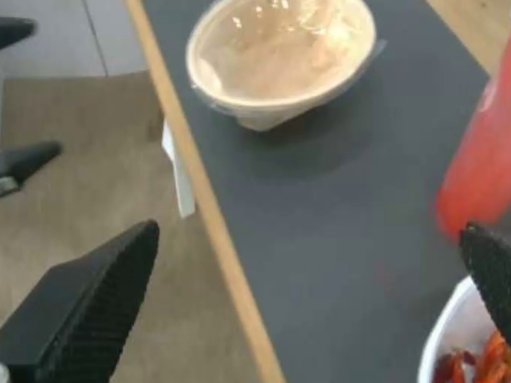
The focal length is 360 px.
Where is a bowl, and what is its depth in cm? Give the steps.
Position in the image: (285, 40)
Edge pixels: (193, 85), (366, 4)
Span in the image = √((366 − 193)² + (85 − 4)²) = 191 px
Actual span ≈ 21.6 cm
Depth = focal length × actual span ÷ span in the image = 360 × 21.6 ÷ 191 = 40.7 cm
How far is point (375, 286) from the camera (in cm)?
35.5
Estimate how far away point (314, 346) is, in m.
0.33
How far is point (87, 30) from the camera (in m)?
1.36
